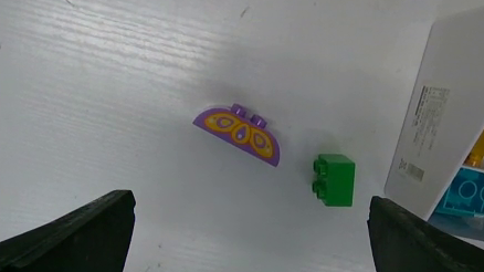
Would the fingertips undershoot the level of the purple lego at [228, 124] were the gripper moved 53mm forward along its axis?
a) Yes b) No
a
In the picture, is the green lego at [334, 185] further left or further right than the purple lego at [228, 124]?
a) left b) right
b
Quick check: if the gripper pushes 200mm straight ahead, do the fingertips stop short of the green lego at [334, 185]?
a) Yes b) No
b
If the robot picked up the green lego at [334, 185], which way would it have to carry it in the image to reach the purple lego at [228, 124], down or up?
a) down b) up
b
